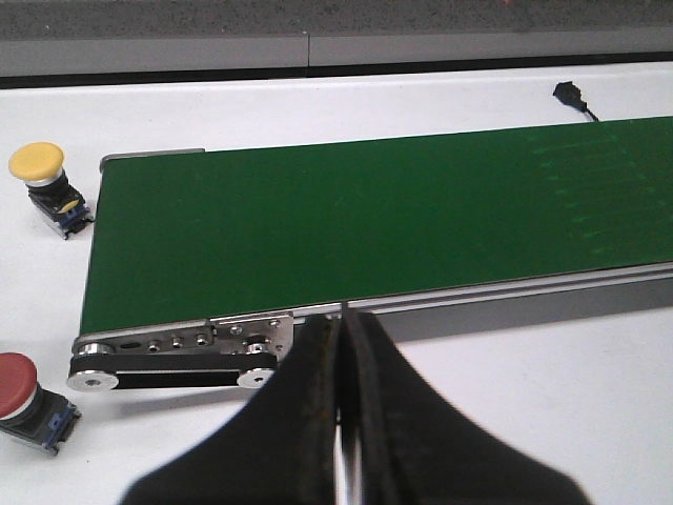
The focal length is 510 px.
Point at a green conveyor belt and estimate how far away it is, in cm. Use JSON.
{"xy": [250, 230], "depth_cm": 36.5}
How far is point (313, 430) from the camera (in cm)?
7.1
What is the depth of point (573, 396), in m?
0.374
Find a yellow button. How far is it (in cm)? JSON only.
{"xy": [38, 160], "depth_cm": 38.9}
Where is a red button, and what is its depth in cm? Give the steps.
Location: (17, 368)
Opposite edges: (18, 354), (18, 408)
Size in the image = 408 − 354 = 54 px
Physical size ≈ 3.1 cm
Distance from the camera = focal length × physical size / size in the image = 510 × 3.1 / 54 = 29.3 cm
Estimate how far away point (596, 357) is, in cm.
39.4
